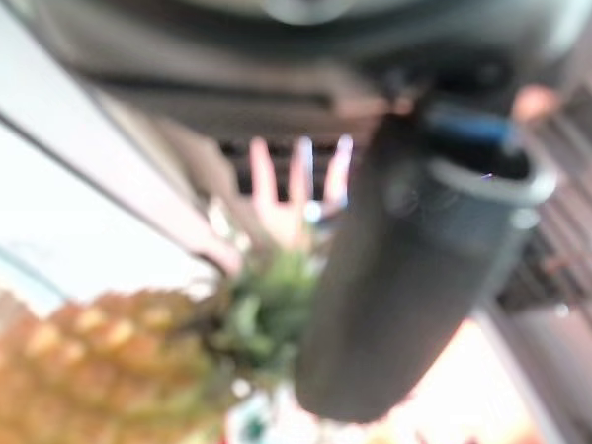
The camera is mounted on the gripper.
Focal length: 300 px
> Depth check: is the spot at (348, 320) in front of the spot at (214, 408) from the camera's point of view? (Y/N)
Y
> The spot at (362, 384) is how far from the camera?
It's roughly 0.082 m from the lens.
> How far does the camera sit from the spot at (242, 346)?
I'd estimate 0.113 m.
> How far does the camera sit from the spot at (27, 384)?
0.100 m, roughly.
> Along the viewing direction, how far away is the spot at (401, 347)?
Estimated at 0.067 m.
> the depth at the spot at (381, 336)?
About 0.067 m.
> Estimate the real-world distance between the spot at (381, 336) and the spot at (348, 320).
Just about 0.008 m.
